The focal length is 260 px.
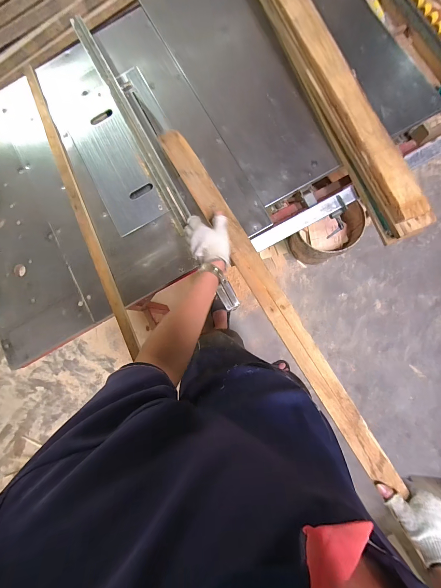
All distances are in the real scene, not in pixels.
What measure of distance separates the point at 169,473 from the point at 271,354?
1233 millimetres

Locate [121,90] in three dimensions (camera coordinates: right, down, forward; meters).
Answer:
(-0.287, -0.590, 0.757)

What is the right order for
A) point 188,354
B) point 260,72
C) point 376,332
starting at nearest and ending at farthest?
point 188,354 → point 260,72 → point 376,332

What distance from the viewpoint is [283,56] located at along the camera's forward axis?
30.37 inches

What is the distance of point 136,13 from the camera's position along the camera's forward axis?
81.9cm

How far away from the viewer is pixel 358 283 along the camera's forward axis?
1.331 m

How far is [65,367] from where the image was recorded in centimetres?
144.1

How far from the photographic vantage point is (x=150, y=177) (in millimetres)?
765

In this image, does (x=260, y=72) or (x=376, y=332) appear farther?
(x=376, y=332)

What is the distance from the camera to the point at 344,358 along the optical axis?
1298mm

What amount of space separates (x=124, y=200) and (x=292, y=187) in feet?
1.601

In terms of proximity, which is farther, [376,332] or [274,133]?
[376,332]

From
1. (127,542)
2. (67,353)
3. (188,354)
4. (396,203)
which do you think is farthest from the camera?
(67,353)

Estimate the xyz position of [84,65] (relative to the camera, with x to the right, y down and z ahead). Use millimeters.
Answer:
(-423, -713, 814)

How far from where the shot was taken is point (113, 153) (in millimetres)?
782

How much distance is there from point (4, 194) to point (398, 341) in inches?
65.72

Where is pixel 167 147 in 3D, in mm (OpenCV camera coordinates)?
(-136, -377, 673)

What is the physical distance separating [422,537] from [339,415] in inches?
8.59

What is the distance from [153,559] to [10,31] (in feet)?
6.516

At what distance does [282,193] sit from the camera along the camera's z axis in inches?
28.99

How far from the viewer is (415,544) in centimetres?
45.6

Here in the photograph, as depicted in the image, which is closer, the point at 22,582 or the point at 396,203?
the point at 22,582

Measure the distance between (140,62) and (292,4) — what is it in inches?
18.00
